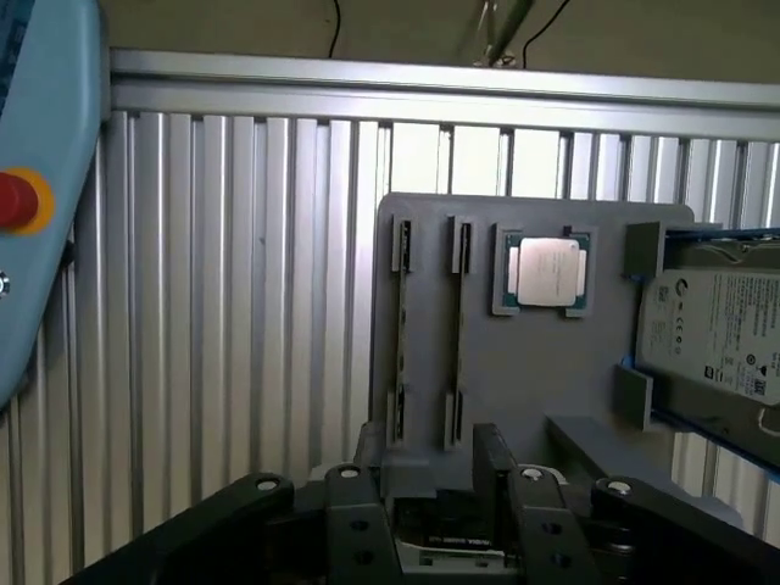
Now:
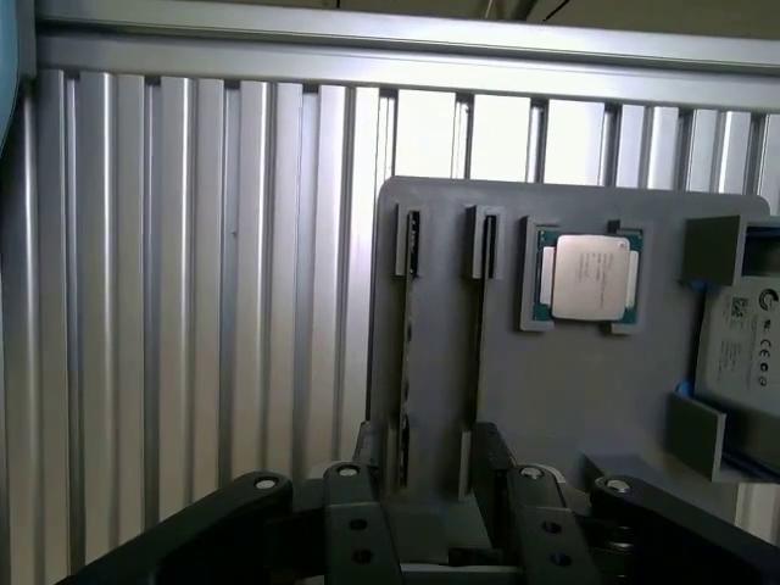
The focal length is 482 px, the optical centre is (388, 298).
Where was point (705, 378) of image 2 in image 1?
[641, 351]
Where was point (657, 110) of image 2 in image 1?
[602, 136]
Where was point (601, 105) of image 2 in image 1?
[557, 133]
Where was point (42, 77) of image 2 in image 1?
[111, 118]
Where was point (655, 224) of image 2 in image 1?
[599, 229]
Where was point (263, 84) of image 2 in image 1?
[285, 120]
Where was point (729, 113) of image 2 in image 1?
[661, 138]
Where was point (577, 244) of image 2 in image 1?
[536, 245]
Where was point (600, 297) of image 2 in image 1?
[556, 288]
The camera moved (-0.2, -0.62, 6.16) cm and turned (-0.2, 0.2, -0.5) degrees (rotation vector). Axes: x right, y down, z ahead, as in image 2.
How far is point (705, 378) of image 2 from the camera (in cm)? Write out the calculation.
Same point in image 1: (641, 351)
Lens distortion: small
With the camera's turn undone = (641, 351) rotated by (0.2, -0.2, 0.5) degrees = (638, 351)
Shift in x = 638 - 705 = -67 px
Pixels from centre = 638 - 388 = 250 px
Depth = (focal length * move right - pixels from centre * move ahead) / shift = (482 * (-0.2) - 250 * 6.16) / (-67) = (-96.4 - 1540) / (-67) = -1636.4 / (-67) = 24.4 cm
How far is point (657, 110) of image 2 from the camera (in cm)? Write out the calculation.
Same point in image 1: (602, 136)
Lens distortion: small
With the camera's turn undone = (602, 136) rotated by (0.2, -0.2, 0.5) degrees = (602, 136)
Shift in x = 602 - 657 = -55 px
Pixels from centre = 602 - 388 = 214 px
Depth = (focal length * move right - pixels from centre * move ahead) / shift = (482 * (-0.2) - 214 * 6.16) / (-55) = (-96.4 - 1318.24) / (-55) = -1414.64 / (-55) = 25.7 cm
